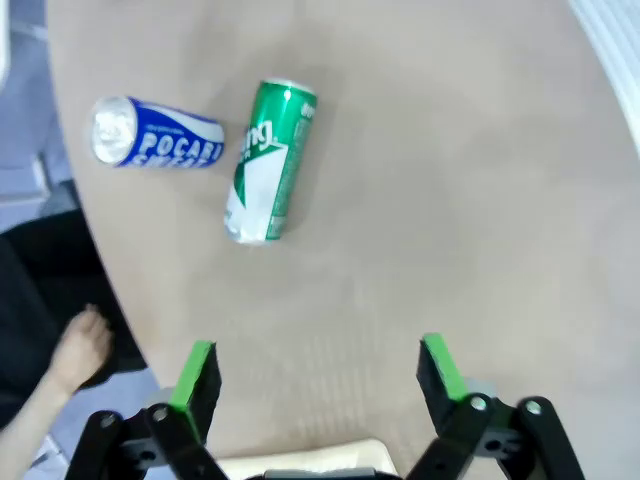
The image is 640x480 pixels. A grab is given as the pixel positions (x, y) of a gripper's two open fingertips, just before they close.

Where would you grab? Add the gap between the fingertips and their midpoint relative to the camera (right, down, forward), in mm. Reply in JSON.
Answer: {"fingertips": [[131, 180], [147, 88]], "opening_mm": 72, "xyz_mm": [-138, -86, 245]}

